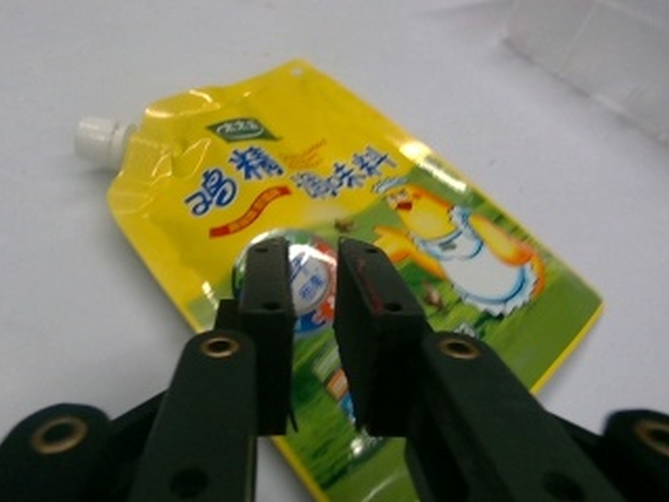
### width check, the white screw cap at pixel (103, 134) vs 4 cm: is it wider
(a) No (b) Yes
(a) No

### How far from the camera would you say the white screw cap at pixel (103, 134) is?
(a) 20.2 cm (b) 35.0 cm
(a) 20.2 cm

